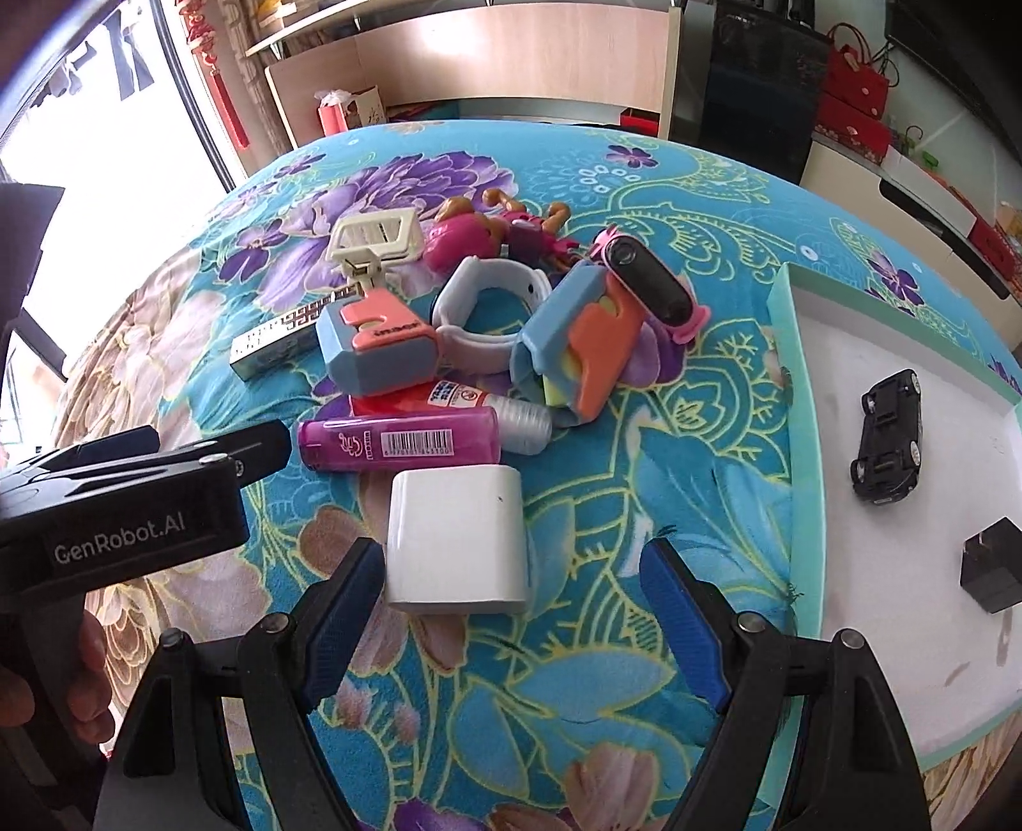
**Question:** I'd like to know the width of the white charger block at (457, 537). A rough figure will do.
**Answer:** 4 cm

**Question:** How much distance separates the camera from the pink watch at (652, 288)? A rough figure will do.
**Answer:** 14 cm

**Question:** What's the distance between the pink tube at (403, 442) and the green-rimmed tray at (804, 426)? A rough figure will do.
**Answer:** 14 cm

